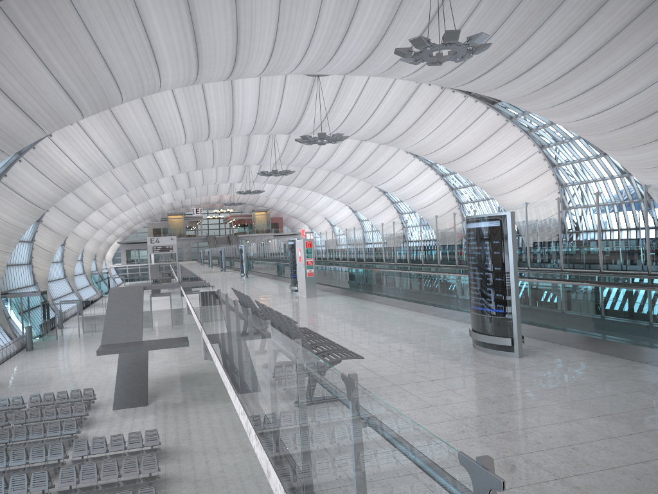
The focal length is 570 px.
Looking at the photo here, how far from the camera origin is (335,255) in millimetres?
24074

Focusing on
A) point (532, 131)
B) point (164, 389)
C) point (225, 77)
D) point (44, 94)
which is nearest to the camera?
point (44, 94)

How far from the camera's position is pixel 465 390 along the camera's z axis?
590cm

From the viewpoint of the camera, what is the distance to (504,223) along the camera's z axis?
7358mm

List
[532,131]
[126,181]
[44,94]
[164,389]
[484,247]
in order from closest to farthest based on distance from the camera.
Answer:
[484,247] < [44,94] < [164,389] < [532,131] < [126,181]

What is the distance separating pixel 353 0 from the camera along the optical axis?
87.9 ft

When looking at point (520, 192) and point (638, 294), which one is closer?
point (638, 294)

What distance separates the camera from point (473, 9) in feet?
93.4

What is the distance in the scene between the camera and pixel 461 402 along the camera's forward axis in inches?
217

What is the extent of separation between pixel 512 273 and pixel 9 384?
104ft

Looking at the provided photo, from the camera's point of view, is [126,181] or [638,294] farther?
[126,181]

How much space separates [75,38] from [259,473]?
18.8 meters

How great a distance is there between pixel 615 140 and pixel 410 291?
31.4 meters

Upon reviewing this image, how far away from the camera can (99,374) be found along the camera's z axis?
32528 millimetres

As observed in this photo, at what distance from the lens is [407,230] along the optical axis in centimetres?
1682

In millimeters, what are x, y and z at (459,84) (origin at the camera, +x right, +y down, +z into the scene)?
(8393, -10465, 36753)

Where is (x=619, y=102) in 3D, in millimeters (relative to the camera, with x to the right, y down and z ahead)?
(17597, -8730, 34486)

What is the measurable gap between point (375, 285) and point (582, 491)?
11888 millimetres

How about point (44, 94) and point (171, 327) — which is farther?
point (171, 327)

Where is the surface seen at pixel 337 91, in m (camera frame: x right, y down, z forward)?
(0.68, -12.17, 44.68)

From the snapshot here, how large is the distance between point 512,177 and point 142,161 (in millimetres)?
37158

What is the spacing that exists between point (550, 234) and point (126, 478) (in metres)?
13.9

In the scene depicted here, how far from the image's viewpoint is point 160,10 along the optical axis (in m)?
24.2
